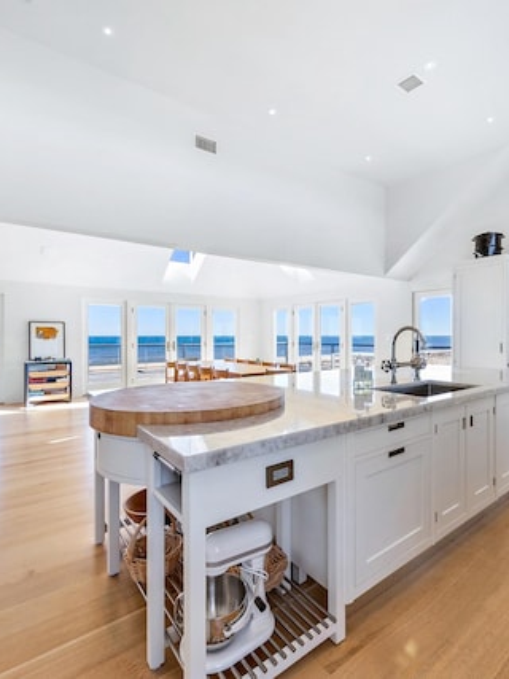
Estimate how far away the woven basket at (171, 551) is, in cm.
173.5
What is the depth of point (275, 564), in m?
1.67
